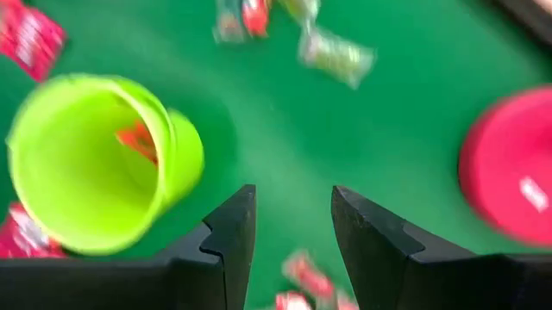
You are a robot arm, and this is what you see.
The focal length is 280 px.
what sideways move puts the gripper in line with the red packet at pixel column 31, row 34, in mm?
329 mm left
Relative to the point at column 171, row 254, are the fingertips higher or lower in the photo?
higher
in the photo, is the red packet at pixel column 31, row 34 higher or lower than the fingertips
higher
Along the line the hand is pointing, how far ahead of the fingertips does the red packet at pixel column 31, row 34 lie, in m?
0.298 m
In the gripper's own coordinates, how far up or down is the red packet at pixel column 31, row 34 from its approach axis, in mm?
74 mm up
